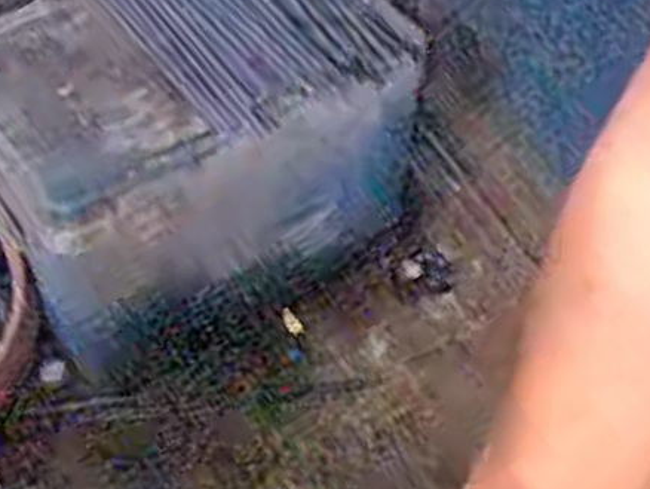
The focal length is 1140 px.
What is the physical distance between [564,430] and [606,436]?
0.014 metres

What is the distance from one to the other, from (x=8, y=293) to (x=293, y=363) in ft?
1.189

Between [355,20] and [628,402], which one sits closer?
[628,402]

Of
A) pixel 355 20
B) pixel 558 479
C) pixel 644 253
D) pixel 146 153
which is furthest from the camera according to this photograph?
pixel 355 20

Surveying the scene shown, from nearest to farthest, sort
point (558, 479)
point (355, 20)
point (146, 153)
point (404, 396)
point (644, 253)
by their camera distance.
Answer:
point (644, 253) < point (558, 479) < point (146, 153) < point (355, 20) < point (404, 396)

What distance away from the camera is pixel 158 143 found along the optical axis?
3.837ft

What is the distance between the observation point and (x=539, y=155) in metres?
1.522

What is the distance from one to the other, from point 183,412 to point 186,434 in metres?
0.028

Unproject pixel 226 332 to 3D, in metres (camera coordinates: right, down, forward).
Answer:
(-0.120, 0.105, 1.380)

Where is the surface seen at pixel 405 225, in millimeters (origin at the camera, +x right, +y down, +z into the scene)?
(102, -25, 1460)

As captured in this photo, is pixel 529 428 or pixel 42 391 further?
pixel 42 391

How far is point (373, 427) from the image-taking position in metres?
1.470

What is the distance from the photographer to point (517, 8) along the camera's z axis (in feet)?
4.601

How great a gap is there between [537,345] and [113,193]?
0.792 meters

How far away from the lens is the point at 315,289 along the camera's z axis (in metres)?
1.420

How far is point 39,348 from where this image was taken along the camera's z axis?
1.306 m

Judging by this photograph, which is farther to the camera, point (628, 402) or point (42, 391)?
point (42, 391)

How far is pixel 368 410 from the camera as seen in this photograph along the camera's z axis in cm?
147.3

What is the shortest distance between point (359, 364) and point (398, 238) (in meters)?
0.170

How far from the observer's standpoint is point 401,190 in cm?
143.4

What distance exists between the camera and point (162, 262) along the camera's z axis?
1247 millimetres

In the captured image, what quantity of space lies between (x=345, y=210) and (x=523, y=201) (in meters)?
0.280

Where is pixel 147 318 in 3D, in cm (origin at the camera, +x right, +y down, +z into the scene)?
(-20.3, 8.5, 130.0)
